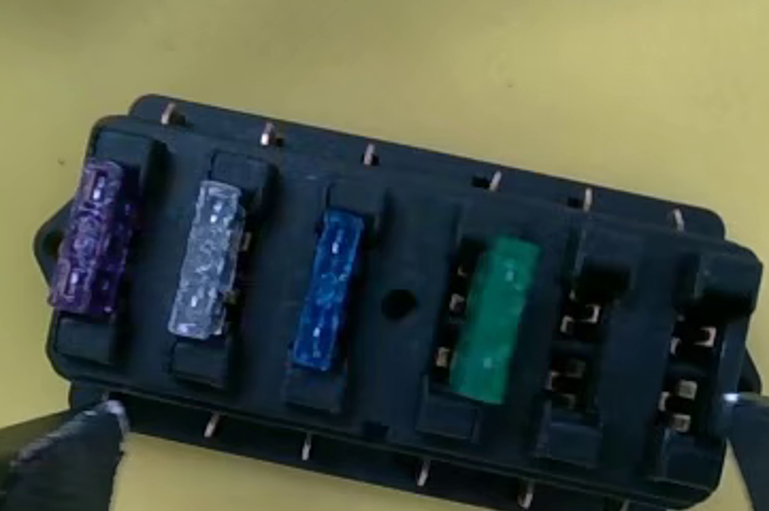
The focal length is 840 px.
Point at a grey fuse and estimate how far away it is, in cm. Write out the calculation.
Location: (214, 258)
Endpoints: (193, 340), (229, 184)
Apparent span = √((229 - 193)² + (340 - 184)²) = 160 px
True span ≈ 2.1 cm
Depth = focal length × true span / apparent span = 840 × 2.1 / 160 = 11.0 cm
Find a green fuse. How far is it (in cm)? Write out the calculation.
Location: (497, 316)
Endpoints: (473, 398), (512, 237)
Apparent span = √((512 - 473)² + (398 - 237)²) = 166 px
True span ≈ 2.2 cm
Depth = focal length × true span / apparent span = 840 × 2.2 / 166 = 11.1 cm
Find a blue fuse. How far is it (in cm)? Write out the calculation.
Location: (326, 290)
Endpoints: (310, 368), (346, 211)
Apparent span = √((346 - 310)² + (368 - 211)²) = 161 px
True span ≈ 2.2 cm
Depth = focal length × true span / apparent span = 840 × 2.2 / 161 = 11.5 cm
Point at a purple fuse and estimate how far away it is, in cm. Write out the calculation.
Location: (96, 241)
Endpoints: (77, 313), (116, 164)
Apparent span = √((116 - 77)² + (313 - 164)²) = 154 px
True span ≈ 2.1 cm
Depth = focal length × true span / apparent span = 840 × 2.1 / 154 = 11.5 cm
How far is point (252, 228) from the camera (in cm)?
11.6
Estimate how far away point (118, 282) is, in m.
0.115
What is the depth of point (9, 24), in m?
0.138
